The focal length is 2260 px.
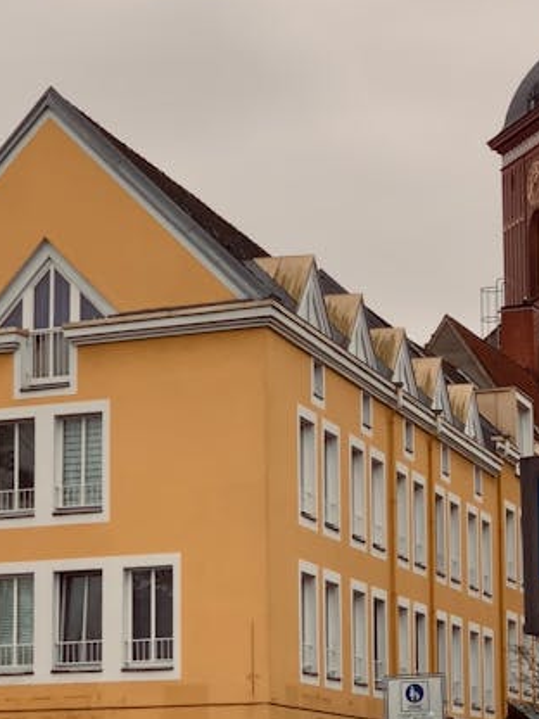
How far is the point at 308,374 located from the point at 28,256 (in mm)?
6182

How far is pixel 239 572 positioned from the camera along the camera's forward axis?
42367 millimetres

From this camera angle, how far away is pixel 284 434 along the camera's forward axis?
1727 inches

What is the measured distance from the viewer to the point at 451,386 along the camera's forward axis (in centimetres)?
6102

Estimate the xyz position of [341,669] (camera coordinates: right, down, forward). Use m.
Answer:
(1.48, 6.41, 46.71)

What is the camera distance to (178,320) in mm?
43920

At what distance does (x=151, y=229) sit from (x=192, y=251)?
1.13m

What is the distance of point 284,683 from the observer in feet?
139

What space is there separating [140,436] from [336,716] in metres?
7.17

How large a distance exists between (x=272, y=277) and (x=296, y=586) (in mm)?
6630

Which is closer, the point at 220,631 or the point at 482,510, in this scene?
the point at 220,631

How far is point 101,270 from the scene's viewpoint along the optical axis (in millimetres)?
45302

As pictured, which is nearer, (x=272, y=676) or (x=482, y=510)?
(x=272, y=676)

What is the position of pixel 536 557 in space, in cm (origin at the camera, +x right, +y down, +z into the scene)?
(142, 105, 1198)

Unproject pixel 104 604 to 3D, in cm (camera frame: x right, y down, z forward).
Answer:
(-316, 468, 4333)

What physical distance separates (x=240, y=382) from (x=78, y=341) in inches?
146

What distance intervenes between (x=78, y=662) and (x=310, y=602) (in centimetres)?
498

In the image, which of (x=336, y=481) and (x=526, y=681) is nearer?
(x=336, y=481)

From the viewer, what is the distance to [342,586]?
4733 centimetres

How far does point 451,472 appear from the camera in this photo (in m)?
57.0

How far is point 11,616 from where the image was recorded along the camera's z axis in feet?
146
